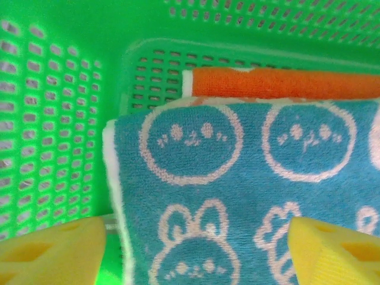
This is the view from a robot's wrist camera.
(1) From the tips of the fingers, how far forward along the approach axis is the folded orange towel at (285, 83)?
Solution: approx. 8.8 centimeters
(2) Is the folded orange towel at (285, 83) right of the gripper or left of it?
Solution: right
